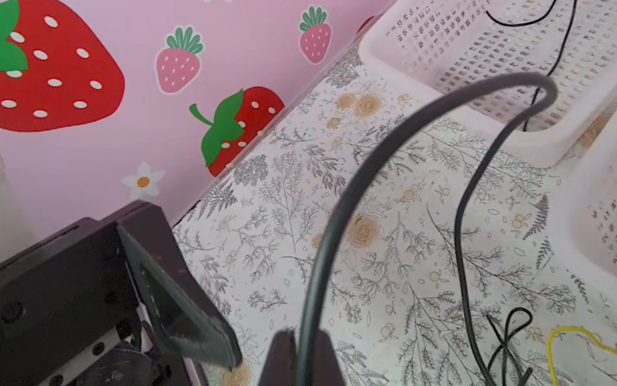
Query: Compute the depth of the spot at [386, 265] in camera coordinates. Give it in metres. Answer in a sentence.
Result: Seen from the camera, the spot at [386, 265] lies at a depth of 0.482 meters.
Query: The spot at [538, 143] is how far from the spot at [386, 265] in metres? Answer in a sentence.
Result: The vector from the spot at [386, 265] to the spot at [538, 143] has a length of 0.199 meters.
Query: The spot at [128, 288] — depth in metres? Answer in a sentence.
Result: The depth of the spot at [128, 288] is 0.220 meters.
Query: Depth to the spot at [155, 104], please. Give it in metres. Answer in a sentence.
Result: In this image, the depth of the spot at [155, 104] is roughly 0.628 meters.
